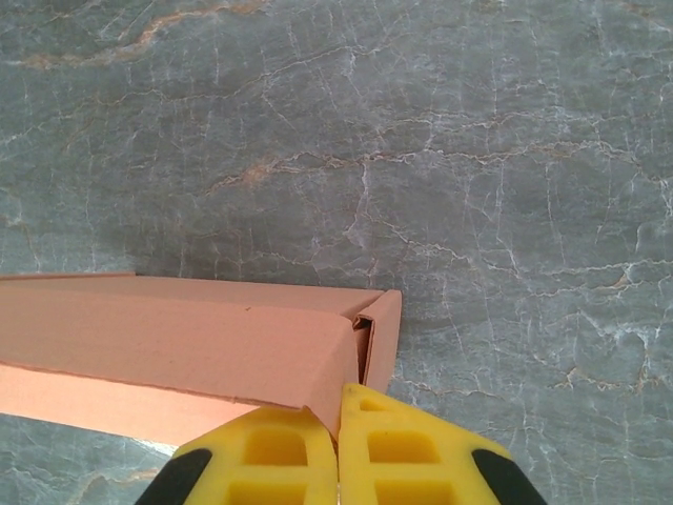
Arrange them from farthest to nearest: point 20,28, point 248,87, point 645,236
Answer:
point 20,28, point 248,87, point 645,236

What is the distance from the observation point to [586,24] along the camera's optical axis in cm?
20.9

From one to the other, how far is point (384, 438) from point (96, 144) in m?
0.256

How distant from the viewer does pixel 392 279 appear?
0.706ft

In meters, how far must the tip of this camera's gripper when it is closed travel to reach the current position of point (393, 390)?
0.127

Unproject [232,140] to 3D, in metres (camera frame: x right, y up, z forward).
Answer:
(-0.062, 0.062, 0.235)

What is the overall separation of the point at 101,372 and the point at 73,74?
0.770 ft

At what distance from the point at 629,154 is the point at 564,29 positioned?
2.84 inches

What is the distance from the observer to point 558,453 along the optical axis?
197mm

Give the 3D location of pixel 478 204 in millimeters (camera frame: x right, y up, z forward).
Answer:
(71, 23, 211)

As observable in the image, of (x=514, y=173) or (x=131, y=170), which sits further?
(x=131, y=170)

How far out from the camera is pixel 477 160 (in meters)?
0.213

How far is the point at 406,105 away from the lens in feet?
0.723

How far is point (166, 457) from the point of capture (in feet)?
0.747

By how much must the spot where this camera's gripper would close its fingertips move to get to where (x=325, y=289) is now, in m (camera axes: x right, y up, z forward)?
(-0.008, 0.014, 0.116)

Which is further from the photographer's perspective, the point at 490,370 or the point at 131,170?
the point at 131,170

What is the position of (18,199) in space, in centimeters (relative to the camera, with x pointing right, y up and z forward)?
(-20.2, 3.1, 25.5)

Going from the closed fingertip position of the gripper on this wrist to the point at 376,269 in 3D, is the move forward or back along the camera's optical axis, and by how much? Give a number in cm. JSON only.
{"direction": "forward", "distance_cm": 12.4}

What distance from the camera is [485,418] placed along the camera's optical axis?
8.01 inches

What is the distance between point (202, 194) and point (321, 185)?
70 mm

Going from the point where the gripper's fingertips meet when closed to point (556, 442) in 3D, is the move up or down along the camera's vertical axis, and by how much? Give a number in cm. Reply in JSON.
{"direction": "down", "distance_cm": 5.9}

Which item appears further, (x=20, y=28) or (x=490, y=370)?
(x=20, y=28)

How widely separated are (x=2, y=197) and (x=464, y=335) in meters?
0.290

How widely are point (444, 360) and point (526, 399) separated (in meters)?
0.043

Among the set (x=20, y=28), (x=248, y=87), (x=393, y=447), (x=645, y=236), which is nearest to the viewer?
(x=393, y=447)

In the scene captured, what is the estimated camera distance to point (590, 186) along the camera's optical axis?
0.203m

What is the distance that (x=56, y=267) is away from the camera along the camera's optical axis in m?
0.247
